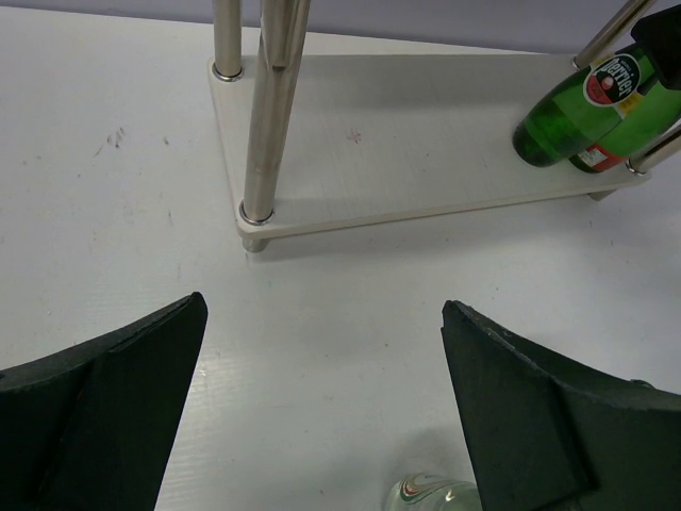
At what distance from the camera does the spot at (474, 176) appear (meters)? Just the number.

0.435

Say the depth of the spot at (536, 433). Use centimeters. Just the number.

7.9

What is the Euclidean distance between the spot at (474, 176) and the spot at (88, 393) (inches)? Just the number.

16.4

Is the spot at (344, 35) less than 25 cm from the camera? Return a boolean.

false

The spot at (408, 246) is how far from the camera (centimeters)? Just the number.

46.0

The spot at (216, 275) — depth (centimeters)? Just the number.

39.9

